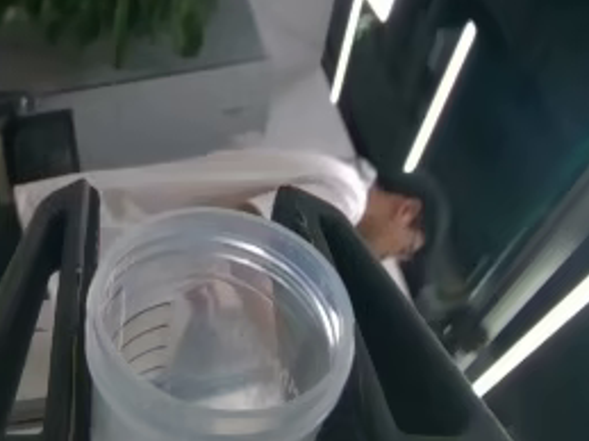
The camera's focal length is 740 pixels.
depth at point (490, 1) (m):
4.74
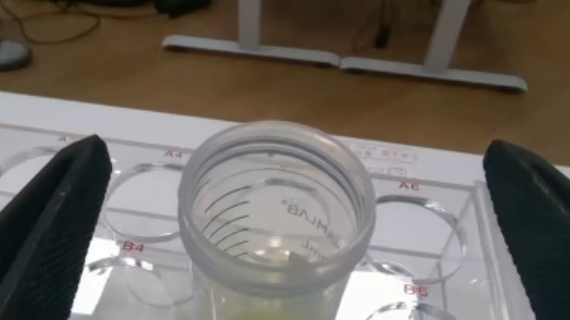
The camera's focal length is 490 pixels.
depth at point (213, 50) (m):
1.62
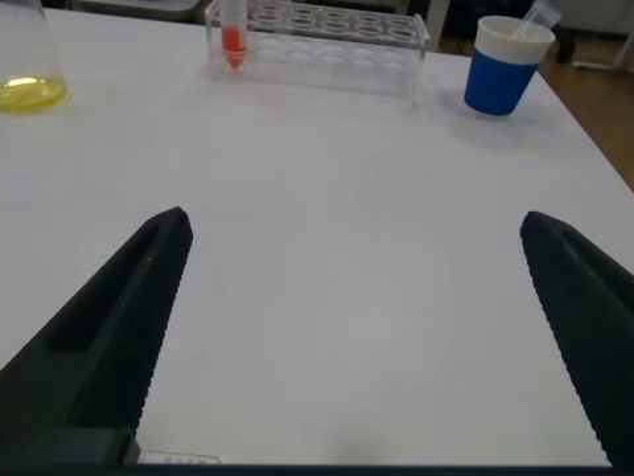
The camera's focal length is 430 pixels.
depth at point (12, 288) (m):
0.27
